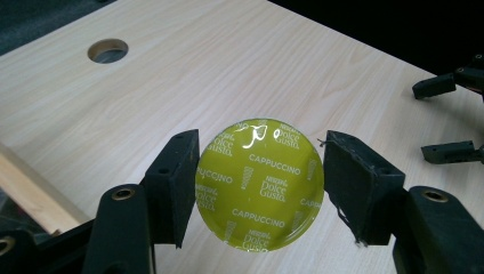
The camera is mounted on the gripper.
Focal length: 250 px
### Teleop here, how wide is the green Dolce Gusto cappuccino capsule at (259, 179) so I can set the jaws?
Maybe 4.5 cm.

